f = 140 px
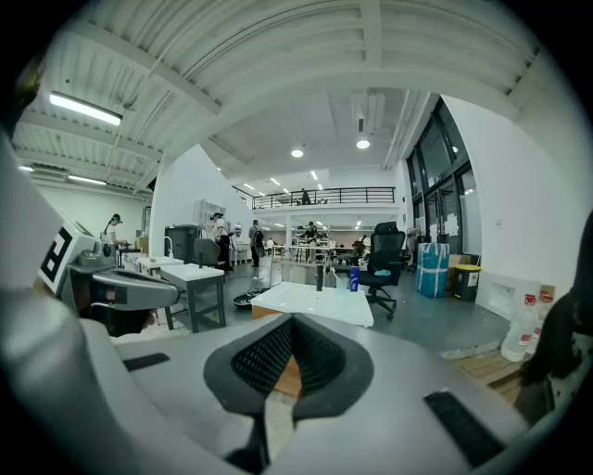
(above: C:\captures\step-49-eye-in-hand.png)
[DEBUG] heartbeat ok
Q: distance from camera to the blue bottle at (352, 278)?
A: 0.82 metres
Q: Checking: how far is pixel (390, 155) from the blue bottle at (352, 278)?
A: 6.32 metres
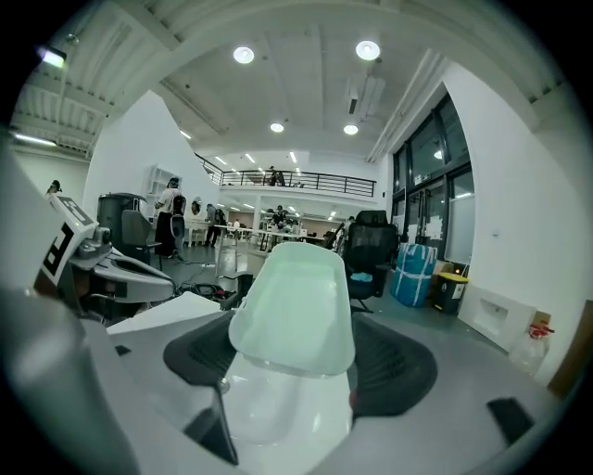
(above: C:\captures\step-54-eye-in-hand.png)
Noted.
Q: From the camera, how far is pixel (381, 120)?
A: 3.53 metres
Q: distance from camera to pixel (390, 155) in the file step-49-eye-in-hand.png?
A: 4.58 metres
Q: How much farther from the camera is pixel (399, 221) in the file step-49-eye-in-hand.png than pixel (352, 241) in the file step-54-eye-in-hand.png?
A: 3.64 metres
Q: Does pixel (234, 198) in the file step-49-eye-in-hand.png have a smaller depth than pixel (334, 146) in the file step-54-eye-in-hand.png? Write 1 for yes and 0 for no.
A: 1
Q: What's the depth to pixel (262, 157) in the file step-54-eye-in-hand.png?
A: 6.14 metres
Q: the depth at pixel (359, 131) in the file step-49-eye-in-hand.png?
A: 3.62 metres
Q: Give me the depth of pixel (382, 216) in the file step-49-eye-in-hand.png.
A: 5.75 metres
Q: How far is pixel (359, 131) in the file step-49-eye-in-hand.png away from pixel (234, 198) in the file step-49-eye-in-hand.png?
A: 4.67 metres
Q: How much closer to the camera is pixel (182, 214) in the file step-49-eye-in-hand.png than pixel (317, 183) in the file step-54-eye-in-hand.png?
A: 2.92 metres
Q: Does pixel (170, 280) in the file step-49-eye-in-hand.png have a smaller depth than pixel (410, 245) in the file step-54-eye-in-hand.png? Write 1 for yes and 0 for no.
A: 1
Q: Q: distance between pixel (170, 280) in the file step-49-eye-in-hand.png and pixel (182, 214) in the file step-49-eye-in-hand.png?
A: 2.48 metres
